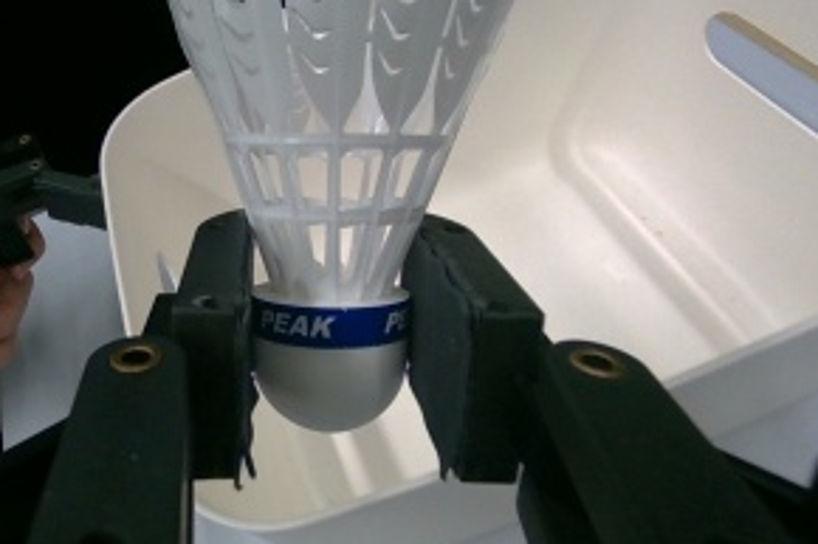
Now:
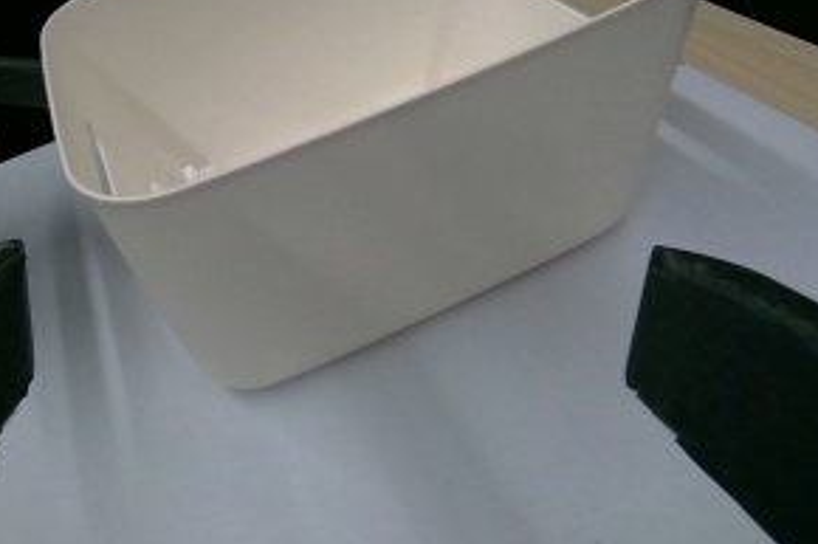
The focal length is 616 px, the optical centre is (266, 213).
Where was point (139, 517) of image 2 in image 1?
out of view
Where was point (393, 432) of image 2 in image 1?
out of view
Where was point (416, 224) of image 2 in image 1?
hidden
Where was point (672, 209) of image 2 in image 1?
out of view
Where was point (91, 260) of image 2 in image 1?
hidden
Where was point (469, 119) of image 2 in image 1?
[699, 390]
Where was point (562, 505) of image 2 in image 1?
out of view
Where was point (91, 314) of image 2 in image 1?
hidden
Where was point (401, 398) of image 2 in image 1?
out of view
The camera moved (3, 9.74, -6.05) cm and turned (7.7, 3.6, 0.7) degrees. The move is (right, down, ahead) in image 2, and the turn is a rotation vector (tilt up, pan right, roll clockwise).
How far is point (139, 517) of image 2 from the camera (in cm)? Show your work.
In image 1: out of view, so can't triangulate
Estimated depth: about 27.3 cm
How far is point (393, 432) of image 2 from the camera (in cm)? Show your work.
In image 1: out of view, so can't triangulate
Estimated depth: about 27.4 cm
